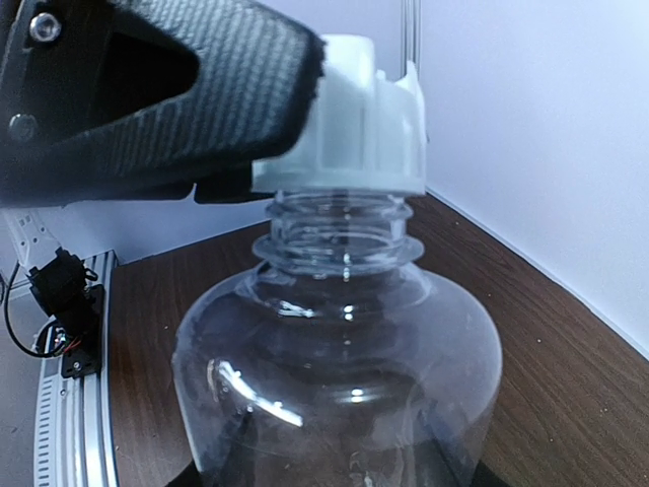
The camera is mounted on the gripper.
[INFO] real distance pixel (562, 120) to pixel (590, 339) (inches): 13.6
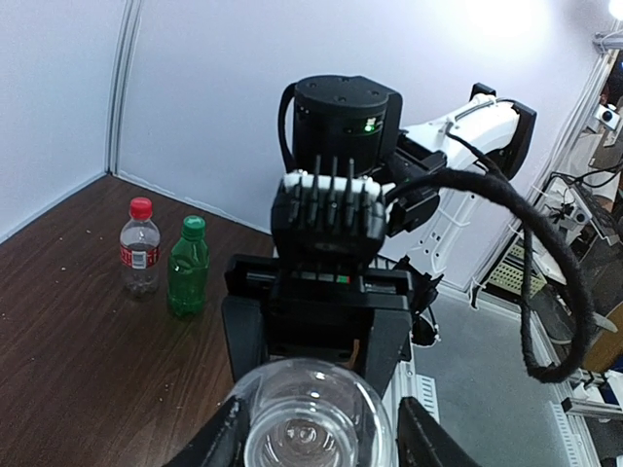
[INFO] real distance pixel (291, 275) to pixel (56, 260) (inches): 20.5
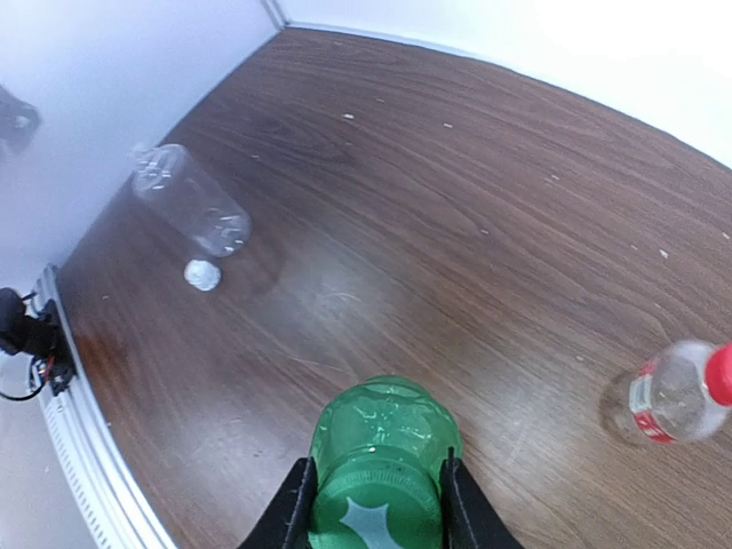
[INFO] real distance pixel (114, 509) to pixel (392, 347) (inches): 15.9
